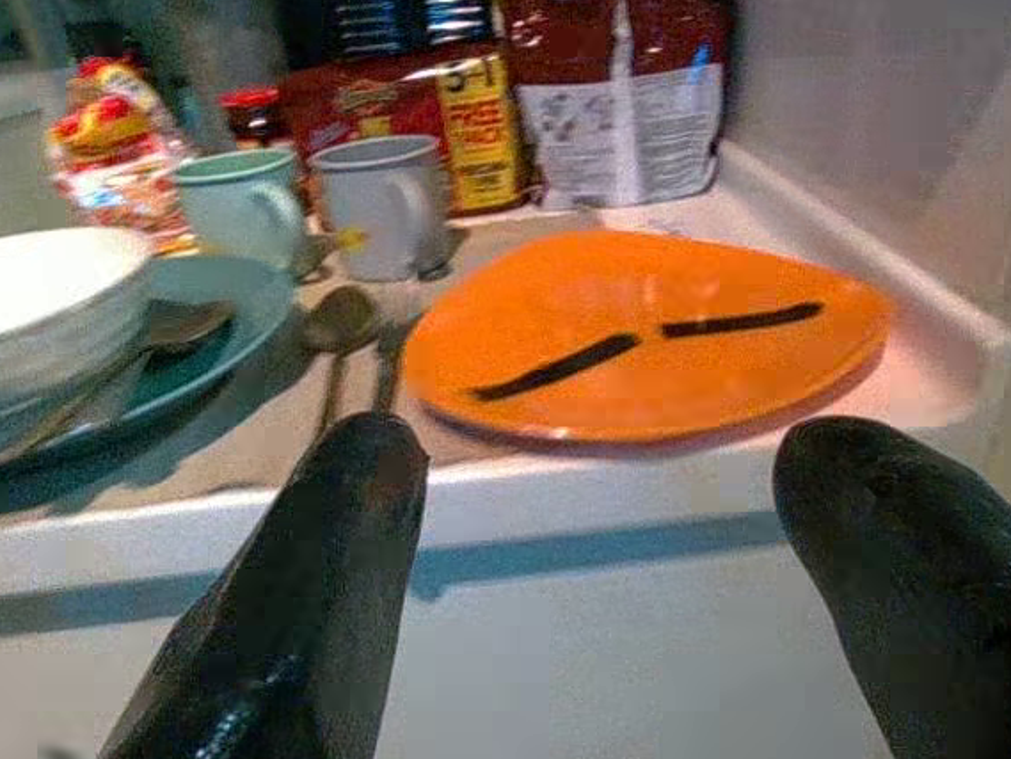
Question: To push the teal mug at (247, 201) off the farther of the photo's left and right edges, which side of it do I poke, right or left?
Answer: left

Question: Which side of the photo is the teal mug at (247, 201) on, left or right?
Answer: left

